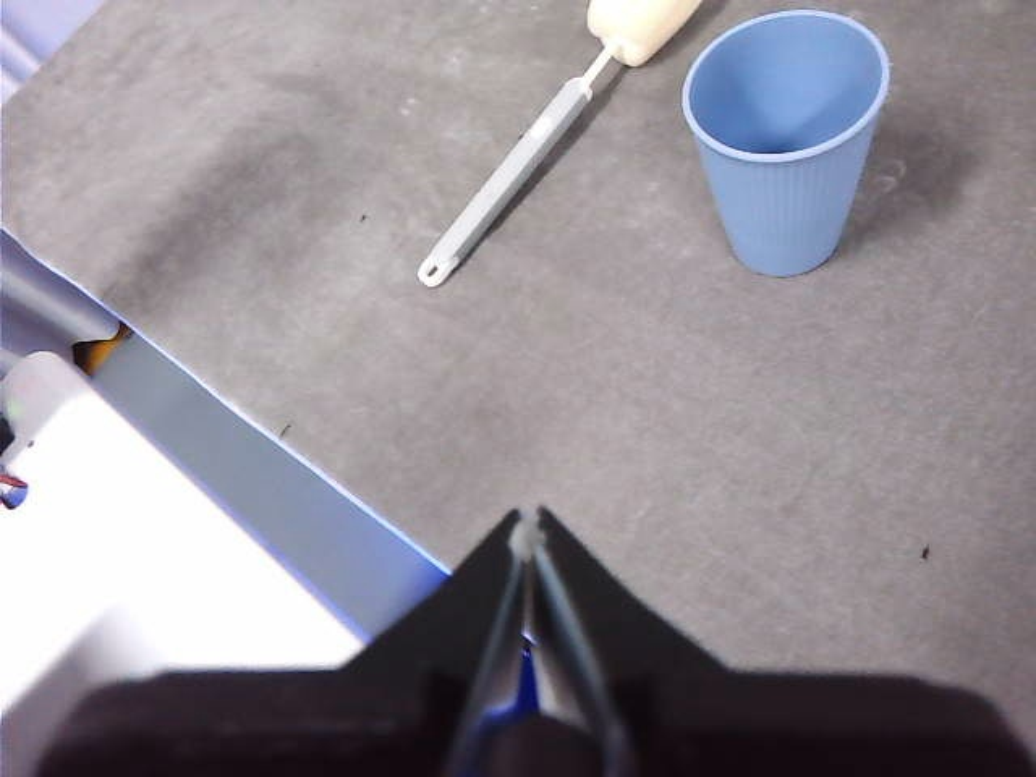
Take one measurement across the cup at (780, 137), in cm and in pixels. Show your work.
Physical size ≈ 7.9 cm
Edge pixels: (684, 106), (863, 164)
Apparent size = √((863 − 684)² + (164 − 106)²) = 188 px
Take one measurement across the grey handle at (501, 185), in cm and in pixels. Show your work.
Physical size ≈ 16.3 cm
Edge pixels: (425, 282), (585, 81)
Apparent size = √((585 − 425)² + (282 − 81)²) = 257 px
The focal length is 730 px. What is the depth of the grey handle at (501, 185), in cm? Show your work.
Distance from the camera = focal length × physical size ÷ apparent size = 730 × 16.3 ÷ 257 = 46.3 cm
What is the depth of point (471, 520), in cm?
38.5
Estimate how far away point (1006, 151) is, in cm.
38.0
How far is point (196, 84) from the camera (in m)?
0.636
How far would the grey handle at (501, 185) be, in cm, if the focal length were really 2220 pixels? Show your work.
Distance from the camera = focal length × physical size ÷ apparent size = 2220 × 16.3 ÷ 257 = 140.8 cm
